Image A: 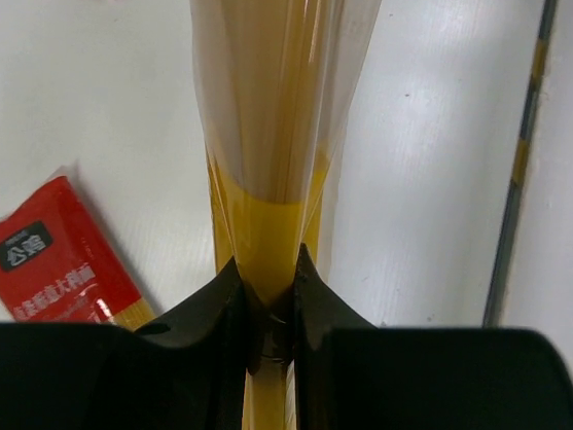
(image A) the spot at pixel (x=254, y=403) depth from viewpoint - 11.3 cm
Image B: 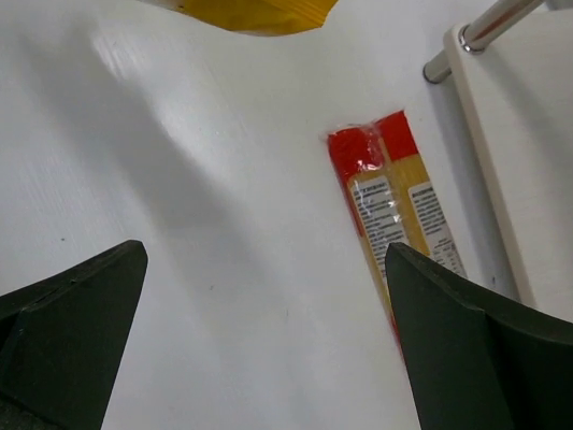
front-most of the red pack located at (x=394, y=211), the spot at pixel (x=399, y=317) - The spot at pixel (x=399, y=317)
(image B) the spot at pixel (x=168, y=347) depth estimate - 35.9 cm
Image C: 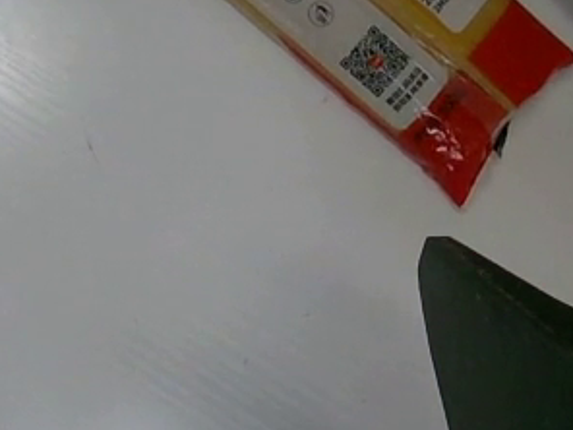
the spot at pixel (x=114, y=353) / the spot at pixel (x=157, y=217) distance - 6.2 cm
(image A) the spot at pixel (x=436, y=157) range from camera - 33.6 cm
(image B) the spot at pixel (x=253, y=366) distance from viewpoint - 37.3 cm
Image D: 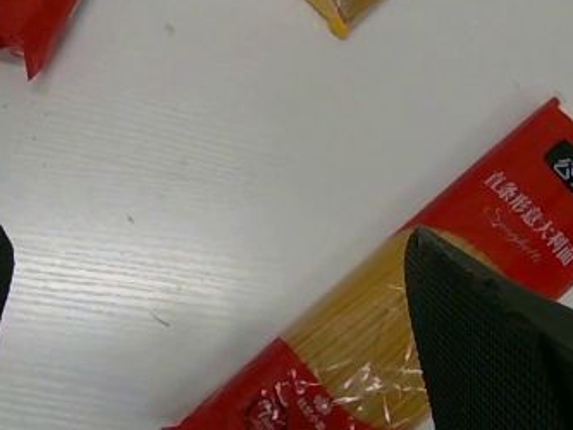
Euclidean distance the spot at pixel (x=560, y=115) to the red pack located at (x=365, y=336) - 17.0 cm
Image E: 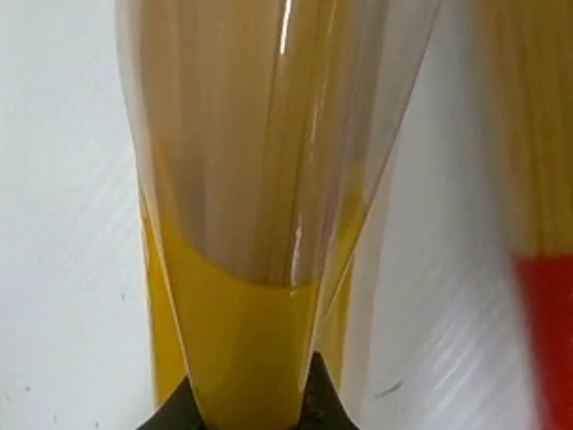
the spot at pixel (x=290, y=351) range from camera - 9.8 cm
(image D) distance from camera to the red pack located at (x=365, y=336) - 35.4 cm
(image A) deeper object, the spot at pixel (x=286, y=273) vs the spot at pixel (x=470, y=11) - The spot at pixel (x=470, y=11)
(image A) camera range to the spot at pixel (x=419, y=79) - 33.8 cm
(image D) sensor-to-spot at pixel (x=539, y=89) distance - 42.2 cm
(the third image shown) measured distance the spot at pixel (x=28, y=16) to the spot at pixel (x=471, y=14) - 19.3 cm
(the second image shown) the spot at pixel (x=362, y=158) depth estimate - 39.6 cm
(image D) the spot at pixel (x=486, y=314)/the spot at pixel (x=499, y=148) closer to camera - The spot at pixel (x=486, y=314)
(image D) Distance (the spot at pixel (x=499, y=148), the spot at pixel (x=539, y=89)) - 5.8 cm
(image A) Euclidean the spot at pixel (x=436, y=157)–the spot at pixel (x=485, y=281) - 11.1 cm
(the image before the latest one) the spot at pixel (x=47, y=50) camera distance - 36.0 cm
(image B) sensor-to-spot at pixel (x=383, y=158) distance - 39.6 cm
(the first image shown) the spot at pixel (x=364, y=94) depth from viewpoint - 33.3 cm
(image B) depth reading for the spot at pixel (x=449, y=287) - 10.0 cm
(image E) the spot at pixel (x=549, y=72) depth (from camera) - 19.1 cm
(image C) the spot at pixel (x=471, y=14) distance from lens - 33.1 cm
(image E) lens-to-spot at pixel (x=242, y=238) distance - 9.5 cm
